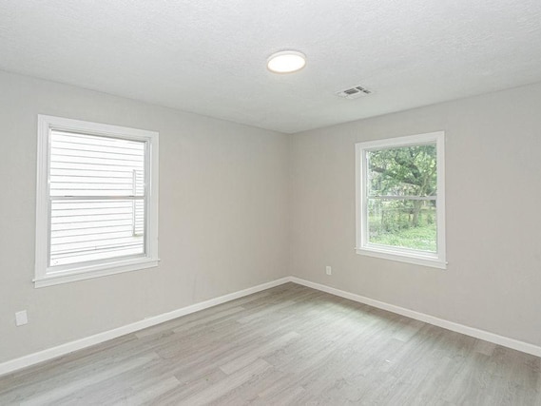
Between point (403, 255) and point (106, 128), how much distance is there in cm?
371

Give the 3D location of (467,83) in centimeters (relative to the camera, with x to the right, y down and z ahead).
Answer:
(182, -111, 268)

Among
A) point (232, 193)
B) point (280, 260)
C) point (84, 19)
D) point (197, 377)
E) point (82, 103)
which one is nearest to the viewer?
point (84, 19)

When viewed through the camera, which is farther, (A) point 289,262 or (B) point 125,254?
(A) point 289,262

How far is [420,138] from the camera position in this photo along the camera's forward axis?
3.42 m

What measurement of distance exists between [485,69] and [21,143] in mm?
4009

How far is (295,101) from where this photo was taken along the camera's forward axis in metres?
3.18

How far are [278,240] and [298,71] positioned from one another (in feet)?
9.65

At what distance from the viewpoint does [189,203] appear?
3.62 meters

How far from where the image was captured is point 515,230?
2.81 metres

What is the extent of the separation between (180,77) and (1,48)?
4.08 ft

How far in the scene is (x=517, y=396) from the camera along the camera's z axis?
216cm

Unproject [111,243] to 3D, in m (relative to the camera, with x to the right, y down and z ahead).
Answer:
(-1.75, 0.45, 3.12)

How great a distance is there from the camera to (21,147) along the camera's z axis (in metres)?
2.47

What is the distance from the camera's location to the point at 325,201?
4.42m

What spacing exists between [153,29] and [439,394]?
3266mm

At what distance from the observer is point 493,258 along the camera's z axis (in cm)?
293

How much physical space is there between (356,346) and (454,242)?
1.57 m

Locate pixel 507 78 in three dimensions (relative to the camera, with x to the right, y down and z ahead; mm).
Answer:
(2102, -1106, 2577)

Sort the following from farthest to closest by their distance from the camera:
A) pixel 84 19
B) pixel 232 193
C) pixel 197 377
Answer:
pixel 232 193
pixel 197 377
pixel 84 19

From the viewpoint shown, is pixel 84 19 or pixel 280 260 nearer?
pixel 84 19

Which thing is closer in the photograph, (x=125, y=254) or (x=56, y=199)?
(x=56, y=199)

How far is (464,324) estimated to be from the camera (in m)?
3.10
